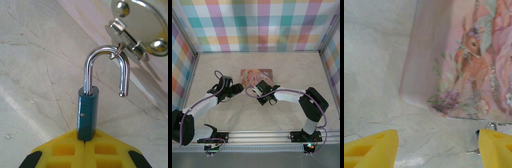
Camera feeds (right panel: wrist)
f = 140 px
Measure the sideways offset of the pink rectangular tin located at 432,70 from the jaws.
0.5cm left
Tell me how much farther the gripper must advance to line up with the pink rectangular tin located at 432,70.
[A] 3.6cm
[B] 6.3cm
[A]
